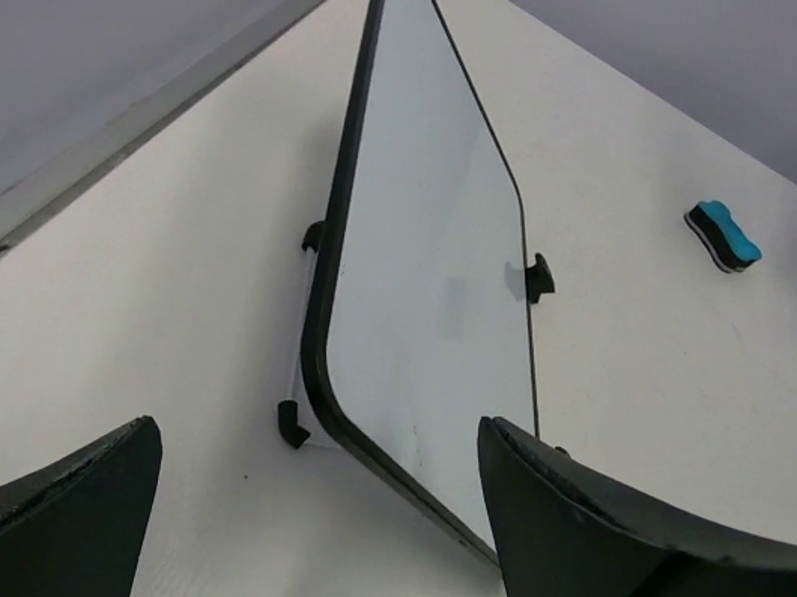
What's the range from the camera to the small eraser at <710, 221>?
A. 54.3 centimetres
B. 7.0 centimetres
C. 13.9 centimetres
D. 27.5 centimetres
A. 54.3 centimetres
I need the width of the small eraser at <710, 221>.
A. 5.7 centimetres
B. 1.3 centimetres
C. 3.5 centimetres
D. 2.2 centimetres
C. 3.5 centimetres
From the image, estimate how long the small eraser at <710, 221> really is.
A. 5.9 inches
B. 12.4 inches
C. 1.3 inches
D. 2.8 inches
D. 2.8 inches
